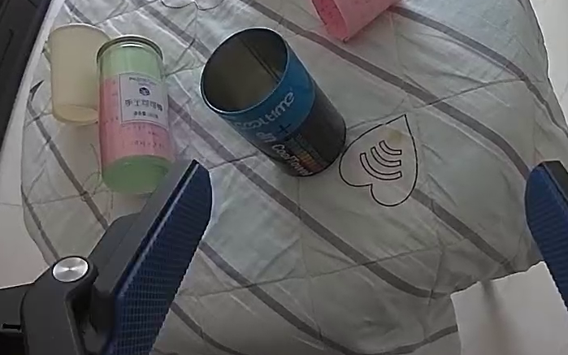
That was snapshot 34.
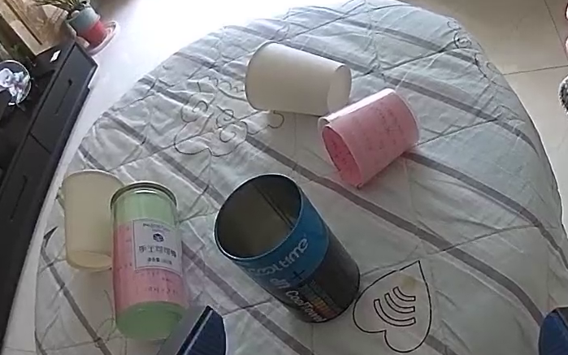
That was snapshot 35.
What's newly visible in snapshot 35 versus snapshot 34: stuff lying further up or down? up
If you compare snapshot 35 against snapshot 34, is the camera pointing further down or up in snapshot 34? down
